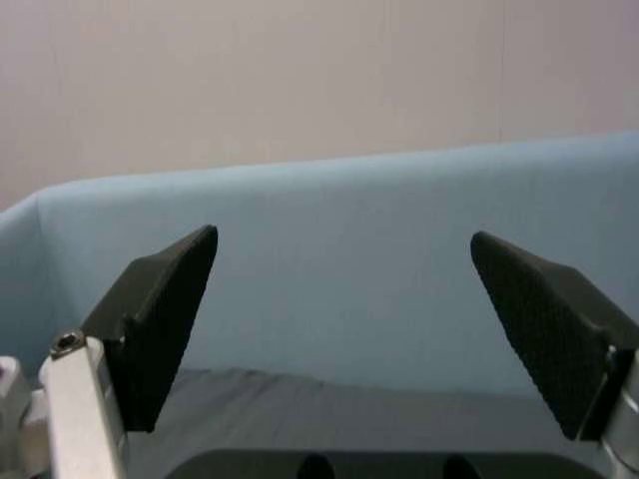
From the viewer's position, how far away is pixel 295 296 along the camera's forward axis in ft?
2.538

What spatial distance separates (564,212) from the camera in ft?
1.939

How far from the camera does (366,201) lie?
0.695 metres

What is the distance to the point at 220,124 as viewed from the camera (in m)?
0.787

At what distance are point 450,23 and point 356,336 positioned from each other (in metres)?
0.531

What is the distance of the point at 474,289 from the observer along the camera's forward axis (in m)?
0.652

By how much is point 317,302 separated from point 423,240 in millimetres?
262

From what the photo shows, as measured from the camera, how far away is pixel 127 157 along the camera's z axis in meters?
0.882

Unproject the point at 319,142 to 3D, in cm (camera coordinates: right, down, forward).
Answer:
(0.6, -16.9, 73.6)

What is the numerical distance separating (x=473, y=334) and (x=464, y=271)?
104 millimetres

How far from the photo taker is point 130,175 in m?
0.903

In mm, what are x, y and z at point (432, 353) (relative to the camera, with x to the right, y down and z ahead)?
(252, 184, 704)

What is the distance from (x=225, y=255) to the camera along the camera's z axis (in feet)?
2.622

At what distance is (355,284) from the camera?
28.55 inches

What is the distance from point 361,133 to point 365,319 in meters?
0.313

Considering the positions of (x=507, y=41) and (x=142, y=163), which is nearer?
(x=507, y=41)

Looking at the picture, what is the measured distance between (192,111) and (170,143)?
0.094 m

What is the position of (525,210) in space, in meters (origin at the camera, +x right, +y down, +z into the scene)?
(0.394, -0.044, 0.607)

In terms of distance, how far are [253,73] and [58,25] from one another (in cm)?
56.8
